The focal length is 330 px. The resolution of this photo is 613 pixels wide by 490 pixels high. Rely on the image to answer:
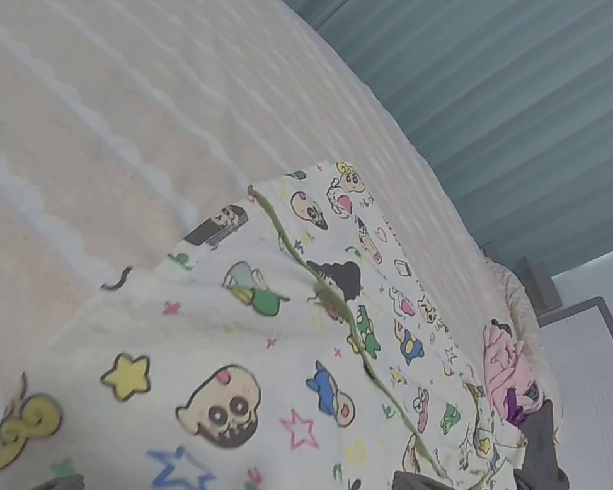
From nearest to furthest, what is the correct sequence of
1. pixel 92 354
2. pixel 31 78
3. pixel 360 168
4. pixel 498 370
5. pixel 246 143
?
pixel 92 354 < pixel 31 78 < pixel 246 143 < pixel 360 168 < pixel 498 370

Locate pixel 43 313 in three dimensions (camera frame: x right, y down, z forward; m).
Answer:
(-0.105, 0.024, 0.103)

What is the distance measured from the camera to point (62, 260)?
0.121 m

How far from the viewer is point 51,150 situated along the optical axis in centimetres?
14.4

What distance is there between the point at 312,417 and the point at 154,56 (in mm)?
327

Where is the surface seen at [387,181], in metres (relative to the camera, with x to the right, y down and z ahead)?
(0.149, -0.119, 0.618)

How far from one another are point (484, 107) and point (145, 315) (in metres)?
1.639

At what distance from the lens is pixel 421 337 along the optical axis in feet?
1.268

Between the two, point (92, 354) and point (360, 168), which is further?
point (360, 168)

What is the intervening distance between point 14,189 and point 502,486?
2.028 ft

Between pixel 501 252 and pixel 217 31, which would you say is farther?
pixel 501 252

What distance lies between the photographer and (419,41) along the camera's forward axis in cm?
129.1

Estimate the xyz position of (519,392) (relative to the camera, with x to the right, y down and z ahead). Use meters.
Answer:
(0.448, 0.269, 0.577)

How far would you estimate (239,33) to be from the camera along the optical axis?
0.480 m

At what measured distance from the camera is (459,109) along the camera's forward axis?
4.575ft

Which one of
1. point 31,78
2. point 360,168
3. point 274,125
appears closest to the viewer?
point 31,78

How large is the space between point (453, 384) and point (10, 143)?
1.551 ft

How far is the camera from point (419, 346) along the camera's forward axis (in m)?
0.337

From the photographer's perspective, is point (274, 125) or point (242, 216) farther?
point (274, 125)

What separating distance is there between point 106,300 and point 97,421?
0.155 feet

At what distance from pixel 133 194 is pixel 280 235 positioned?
4.69 inches

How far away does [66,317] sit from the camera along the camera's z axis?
11.1 cm

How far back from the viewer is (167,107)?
241mm
